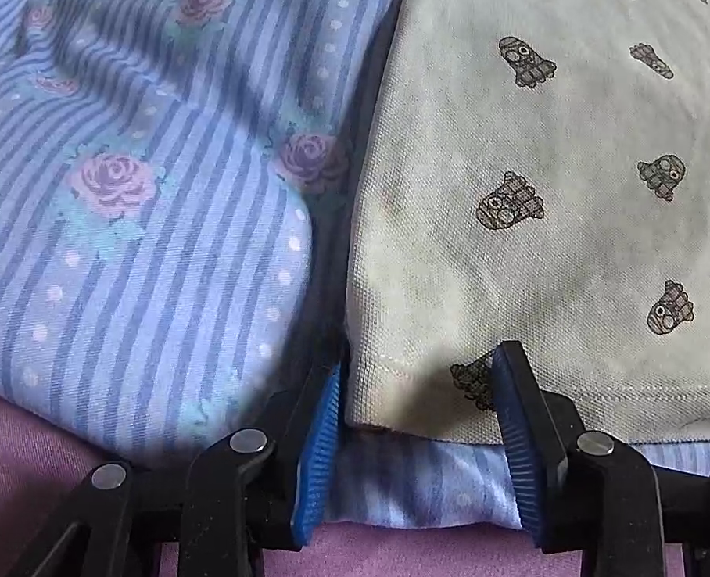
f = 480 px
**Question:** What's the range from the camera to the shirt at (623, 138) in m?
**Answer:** 0.143 meters

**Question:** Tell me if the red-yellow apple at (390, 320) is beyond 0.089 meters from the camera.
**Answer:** not in view

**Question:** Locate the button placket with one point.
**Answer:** can't see any button placket

